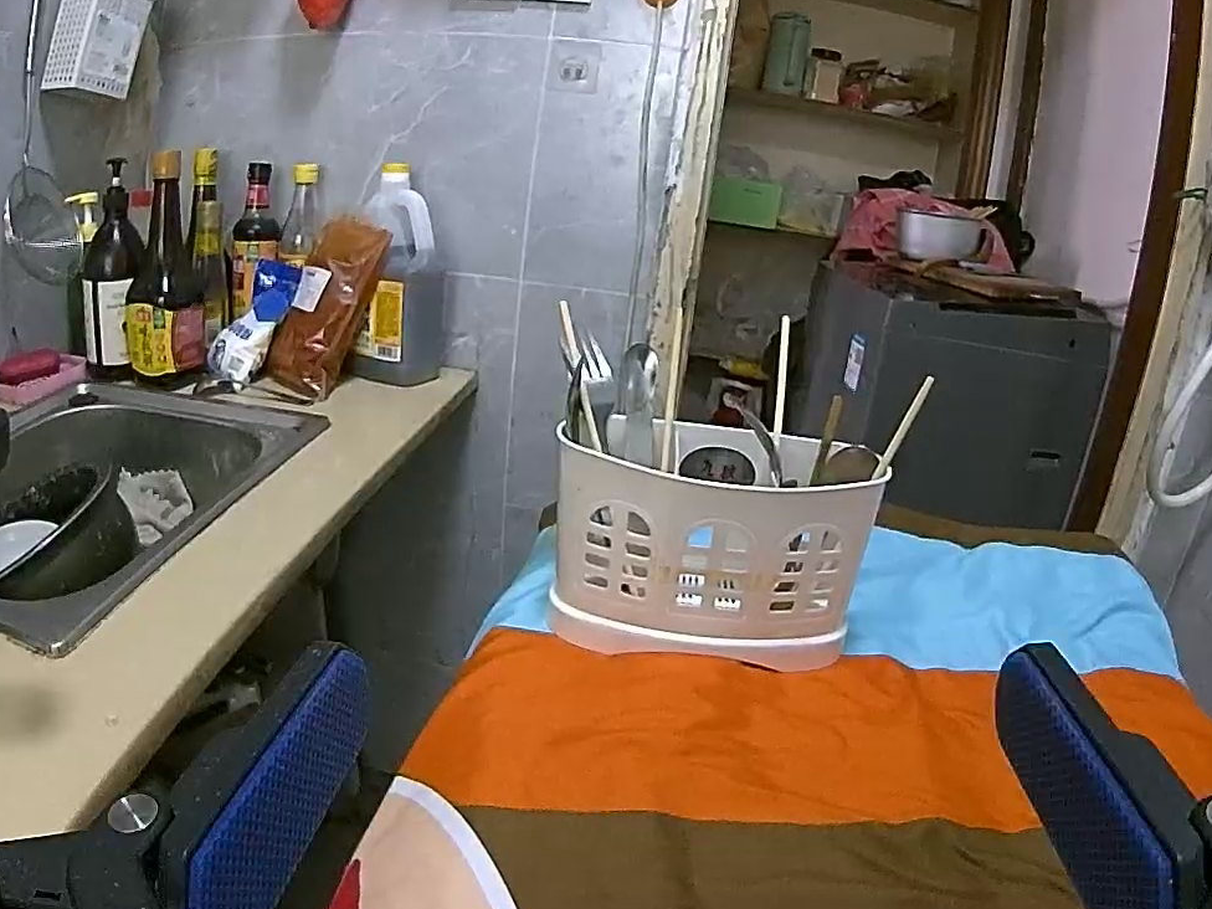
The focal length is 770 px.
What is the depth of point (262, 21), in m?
0.778
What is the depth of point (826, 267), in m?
1.628
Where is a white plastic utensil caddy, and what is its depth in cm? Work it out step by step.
Pixel: (667, 563)
Edge pixels: (556, 537), (856, 573)
Span in the image = √((856 − 556)² + (573 − 537)²) = 302 px
True span ≈ 17.5 cm
Depth = focal length × true span ÷ span in the image = 770 × 17.5 ÷ 302 = 44.6 cm
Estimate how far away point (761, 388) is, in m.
2.038
